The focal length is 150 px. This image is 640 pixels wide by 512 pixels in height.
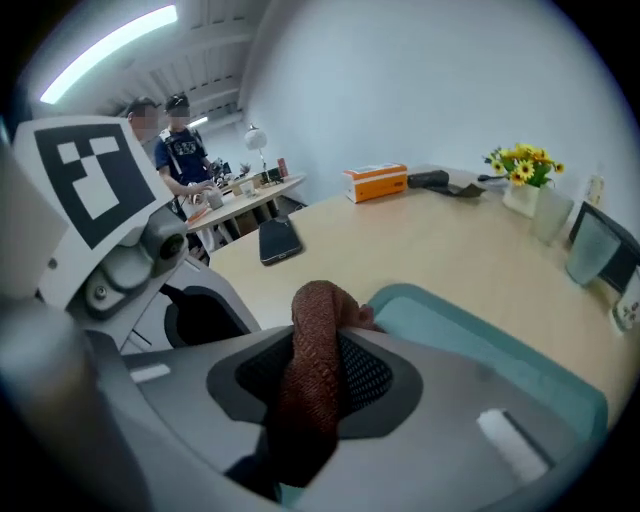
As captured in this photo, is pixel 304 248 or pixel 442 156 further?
pixel 442 156

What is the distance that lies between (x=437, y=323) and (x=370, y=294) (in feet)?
0.25

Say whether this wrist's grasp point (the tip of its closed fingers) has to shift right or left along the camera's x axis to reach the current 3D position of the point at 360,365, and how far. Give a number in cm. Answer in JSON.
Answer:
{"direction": "right", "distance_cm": 2.9}

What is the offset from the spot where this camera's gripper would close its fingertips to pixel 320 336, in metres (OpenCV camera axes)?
(0.008, -0.001, -0.021)

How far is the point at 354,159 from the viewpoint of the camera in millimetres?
1063

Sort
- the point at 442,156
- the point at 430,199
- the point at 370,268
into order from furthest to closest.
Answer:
the point at 442,156, the point at 430,199, the point at 370,268

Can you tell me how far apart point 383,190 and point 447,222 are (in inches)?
7.08

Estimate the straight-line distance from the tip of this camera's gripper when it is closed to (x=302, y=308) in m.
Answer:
0.02

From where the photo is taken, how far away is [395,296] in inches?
6.06

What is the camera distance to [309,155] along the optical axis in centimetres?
152.3

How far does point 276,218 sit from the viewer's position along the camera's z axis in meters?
0.37

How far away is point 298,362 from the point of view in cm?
7.5

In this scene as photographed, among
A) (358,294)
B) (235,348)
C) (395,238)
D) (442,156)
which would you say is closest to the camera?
(235,348)

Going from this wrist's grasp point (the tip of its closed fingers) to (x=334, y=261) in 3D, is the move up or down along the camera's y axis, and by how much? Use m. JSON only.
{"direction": "up", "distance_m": 0.039}

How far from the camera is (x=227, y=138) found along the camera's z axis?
3322 mm

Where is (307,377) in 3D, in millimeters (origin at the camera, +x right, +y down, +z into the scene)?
(-6, 69, 69)

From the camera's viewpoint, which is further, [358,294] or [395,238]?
[395,238]

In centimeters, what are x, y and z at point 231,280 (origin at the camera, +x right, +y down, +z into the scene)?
(-15.6, 5.0, 24.3)

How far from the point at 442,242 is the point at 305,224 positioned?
271 millimetres

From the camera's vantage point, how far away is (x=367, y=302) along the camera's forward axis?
0.16 metres

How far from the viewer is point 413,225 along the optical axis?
0.25 m

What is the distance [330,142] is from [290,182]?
0.69 meters

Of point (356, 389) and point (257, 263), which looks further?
point (257, 263)

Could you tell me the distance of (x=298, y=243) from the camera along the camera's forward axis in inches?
10.46

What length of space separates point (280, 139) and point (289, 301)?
2.48 meters

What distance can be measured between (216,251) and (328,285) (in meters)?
0.37

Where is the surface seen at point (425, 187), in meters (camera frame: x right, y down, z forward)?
(0.313, -0.191, 0.369)
